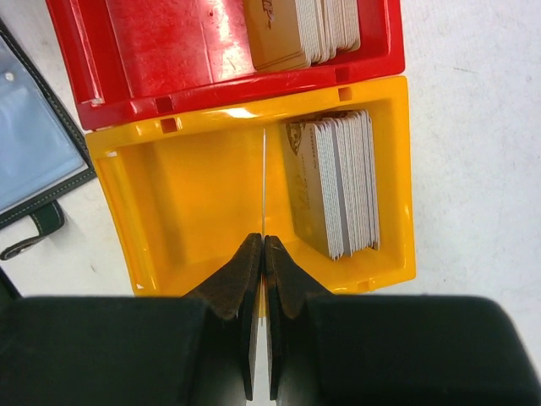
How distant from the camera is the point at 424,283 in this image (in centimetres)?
29.6

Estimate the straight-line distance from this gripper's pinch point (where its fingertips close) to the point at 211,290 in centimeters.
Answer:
6.6

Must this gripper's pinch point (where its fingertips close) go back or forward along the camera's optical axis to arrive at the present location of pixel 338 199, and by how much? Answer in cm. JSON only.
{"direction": "forward", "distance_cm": 5.3}

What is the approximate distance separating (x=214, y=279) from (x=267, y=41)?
0.166m

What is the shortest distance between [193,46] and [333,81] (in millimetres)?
107

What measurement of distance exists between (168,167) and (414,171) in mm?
191

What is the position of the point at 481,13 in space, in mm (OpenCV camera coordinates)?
(158, -140, 245)

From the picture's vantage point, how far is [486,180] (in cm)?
28.0

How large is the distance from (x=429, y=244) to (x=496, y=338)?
282 mm

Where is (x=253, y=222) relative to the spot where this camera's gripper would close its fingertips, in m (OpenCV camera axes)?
(-0.009, -0.003, 0.106)

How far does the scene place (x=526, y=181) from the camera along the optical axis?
28.6 centimetres

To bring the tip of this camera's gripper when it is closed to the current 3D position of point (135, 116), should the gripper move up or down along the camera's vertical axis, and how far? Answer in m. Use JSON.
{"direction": "up", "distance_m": 0.059}

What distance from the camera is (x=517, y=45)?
0.838ft

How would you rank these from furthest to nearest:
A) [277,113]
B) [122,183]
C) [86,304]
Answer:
1. [122,183]
2. [277,113]
3. [86,304]

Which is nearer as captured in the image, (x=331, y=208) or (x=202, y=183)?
(x=331, y=208)

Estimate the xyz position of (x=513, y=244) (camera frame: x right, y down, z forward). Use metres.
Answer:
(0.224, 0.038, 0.300)

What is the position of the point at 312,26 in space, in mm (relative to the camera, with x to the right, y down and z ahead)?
(24, -95, 180)

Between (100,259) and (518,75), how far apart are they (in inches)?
13.97

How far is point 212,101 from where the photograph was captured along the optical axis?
0.158m

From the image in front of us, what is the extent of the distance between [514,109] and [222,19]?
240 millimetres

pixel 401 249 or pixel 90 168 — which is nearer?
pixel 401 249

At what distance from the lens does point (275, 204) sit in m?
0.255

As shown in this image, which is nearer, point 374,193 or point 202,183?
point 374,193

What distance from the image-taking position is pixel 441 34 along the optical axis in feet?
0.801

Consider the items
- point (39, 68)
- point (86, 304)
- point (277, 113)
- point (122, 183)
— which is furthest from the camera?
point (39, 68)

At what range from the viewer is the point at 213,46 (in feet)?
0.724

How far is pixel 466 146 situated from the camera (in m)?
0.269
